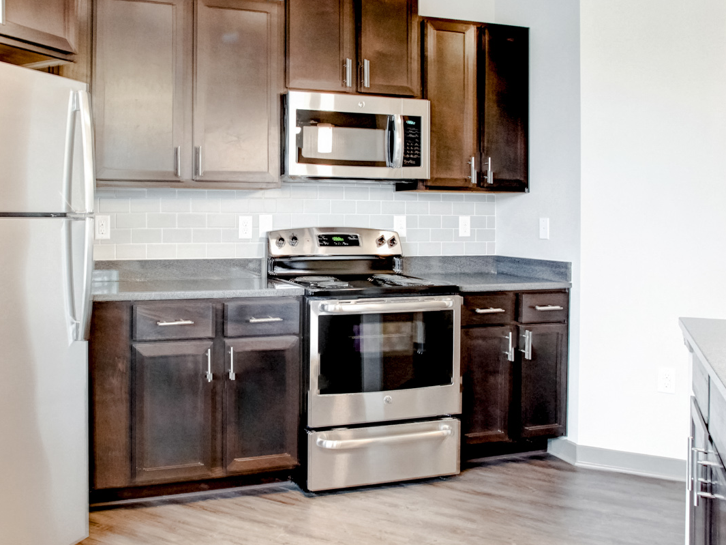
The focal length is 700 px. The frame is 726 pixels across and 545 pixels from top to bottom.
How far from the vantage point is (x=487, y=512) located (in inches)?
117

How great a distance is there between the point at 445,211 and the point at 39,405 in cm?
256

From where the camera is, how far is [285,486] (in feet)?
10.5

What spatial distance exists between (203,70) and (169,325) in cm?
121

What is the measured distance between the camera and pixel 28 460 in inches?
86.6

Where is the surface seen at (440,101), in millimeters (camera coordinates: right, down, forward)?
(390, -897, 3697)

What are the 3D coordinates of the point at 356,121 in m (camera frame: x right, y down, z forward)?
(-0.04, -0.74, 3.44)

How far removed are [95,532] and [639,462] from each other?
2521 millimetres

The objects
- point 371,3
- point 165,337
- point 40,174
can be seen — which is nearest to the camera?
point 40,174

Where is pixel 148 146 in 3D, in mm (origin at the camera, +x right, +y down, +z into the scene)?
(-981, -573, 3085)

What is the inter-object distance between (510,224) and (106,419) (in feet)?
8.16

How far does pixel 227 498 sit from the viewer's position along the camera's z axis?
3.04 m

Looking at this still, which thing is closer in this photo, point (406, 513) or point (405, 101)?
point (406, 513)

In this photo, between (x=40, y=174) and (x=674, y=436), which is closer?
(x=40, y=174)

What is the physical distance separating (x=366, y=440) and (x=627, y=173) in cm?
180

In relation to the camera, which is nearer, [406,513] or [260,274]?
[406,513]

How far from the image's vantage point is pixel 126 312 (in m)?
2.79

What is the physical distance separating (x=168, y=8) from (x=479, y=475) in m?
2.63

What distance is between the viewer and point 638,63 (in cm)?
349

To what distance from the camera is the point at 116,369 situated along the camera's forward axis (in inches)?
109

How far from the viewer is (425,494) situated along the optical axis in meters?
3.16

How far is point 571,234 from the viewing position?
363cm

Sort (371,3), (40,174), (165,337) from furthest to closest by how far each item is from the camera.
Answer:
(371,3), (165,337), (40,174)
